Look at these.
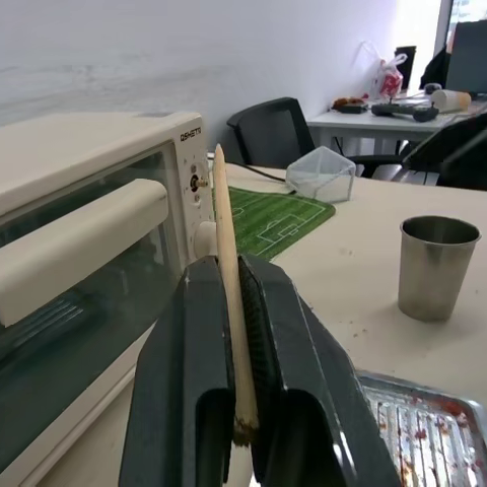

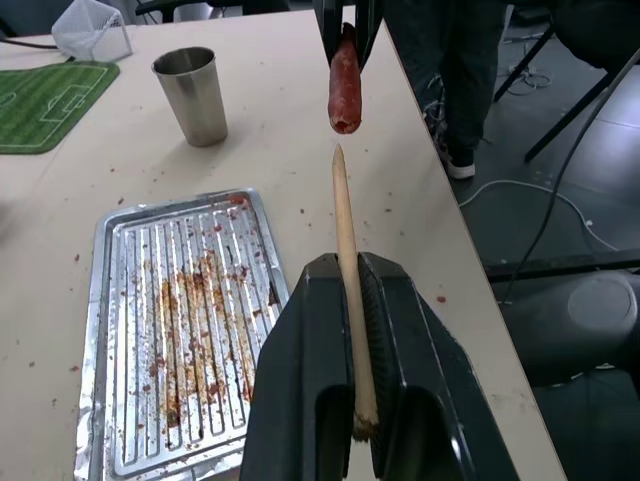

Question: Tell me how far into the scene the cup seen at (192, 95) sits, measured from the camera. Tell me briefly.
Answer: Depth: 37.7 cm.

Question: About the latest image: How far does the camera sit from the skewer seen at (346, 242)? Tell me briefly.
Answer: About 9.6 cm.

